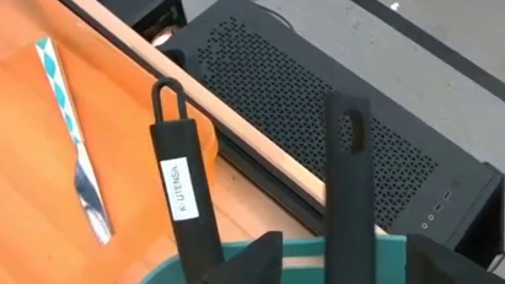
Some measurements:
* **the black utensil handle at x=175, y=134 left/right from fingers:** Left: 7 cm
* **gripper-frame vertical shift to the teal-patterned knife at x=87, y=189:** Down: 7 cm
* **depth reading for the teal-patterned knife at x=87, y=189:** 33 cm
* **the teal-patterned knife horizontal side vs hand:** Left
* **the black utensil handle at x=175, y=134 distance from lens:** 17 cm
